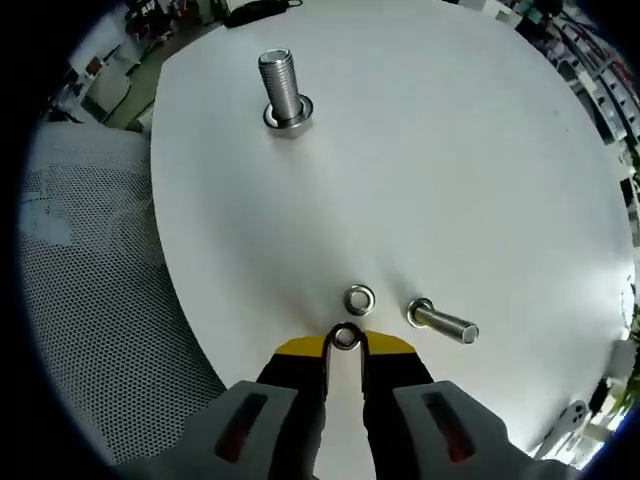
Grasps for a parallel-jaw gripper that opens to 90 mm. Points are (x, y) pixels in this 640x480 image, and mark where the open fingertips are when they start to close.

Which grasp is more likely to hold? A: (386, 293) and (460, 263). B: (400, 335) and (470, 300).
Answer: B

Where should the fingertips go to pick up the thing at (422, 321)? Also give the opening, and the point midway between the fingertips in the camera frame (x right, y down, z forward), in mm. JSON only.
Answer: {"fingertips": [[425, 364], [449, 272]], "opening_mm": 51, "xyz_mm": [53, 42, 94]}

